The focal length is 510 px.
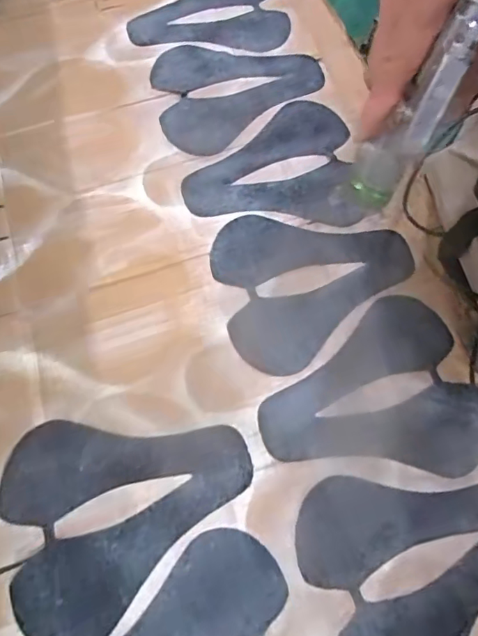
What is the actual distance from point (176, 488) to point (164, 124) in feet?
1.440

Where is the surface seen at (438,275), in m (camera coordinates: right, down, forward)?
(0.247, -0.061, 0.635)

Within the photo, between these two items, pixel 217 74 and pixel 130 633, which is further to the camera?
pixel 217 74

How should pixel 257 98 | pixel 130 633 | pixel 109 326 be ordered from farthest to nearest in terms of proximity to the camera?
pixel 257 98 > pixel 109 326 > pixel 130 633

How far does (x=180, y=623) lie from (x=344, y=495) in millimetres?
193

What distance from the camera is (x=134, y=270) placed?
0.619 meters

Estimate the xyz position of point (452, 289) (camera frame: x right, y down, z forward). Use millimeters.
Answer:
(261, -43, 632)

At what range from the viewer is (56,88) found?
26.00 inches

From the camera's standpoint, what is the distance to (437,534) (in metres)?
0.579

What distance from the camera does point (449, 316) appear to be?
62.5 centimetres

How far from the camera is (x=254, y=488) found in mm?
578

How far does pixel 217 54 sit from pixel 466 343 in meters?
0.514

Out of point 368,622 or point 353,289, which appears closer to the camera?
point 368,622

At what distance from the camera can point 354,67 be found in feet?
2.251

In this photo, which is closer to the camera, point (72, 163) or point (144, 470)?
point (144, 470)

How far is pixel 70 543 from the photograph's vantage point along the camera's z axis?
555mm

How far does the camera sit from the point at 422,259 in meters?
0.640

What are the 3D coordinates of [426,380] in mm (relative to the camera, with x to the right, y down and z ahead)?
(213, 60, 612)

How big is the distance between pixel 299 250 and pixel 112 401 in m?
0.278

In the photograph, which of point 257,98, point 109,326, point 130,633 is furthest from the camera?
point 257,98

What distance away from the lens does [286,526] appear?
572 millimetres

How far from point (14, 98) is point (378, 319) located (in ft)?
1.885

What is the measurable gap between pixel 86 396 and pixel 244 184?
12.43 inches
